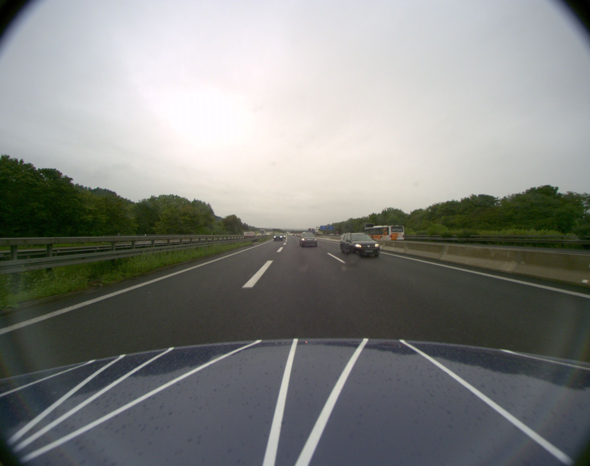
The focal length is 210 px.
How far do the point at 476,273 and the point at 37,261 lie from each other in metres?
14.7

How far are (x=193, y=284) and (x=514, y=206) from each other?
215 feet

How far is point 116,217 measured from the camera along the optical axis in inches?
1272

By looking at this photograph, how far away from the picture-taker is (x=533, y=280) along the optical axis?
20.8 feet

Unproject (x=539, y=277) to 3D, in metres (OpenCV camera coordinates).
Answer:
(7.36, 1.26, 6.28)

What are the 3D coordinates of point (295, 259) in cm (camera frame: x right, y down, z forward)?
(-2, 152, 1338)

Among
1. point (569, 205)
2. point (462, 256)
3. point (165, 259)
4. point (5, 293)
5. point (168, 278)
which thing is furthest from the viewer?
point (569, 205)

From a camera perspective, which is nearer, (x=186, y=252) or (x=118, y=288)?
(x=118, y=288)

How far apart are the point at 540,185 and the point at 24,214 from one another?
91739 mm

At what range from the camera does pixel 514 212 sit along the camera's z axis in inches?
1807

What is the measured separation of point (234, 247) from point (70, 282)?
52.7 ft

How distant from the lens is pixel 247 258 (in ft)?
47.0

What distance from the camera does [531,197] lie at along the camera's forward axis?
4602 cm

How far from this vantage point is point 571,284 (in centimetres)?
553

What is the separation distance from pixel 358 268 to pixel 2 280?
1080 cm

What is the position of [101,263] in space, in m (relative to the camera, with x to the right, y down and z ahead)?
(-7.02, 1.00, 7.48)

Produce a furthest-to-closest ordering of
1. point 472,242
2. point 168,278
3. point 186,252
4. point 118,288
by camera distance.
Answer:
point 472,242
point 186,252
point 168,278
point 118,288

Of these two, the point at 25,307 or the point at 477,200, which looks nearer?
the point at 25,307

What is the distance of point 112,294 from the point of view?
623 cm

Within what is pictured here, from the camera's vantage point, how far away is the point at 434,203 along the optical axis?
254 feet

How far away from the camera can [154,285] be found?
717 cm

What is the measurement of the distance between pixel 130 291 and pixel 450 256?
13.2m

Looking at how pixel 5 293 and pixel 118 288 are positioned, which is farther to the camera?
pixel 118 288
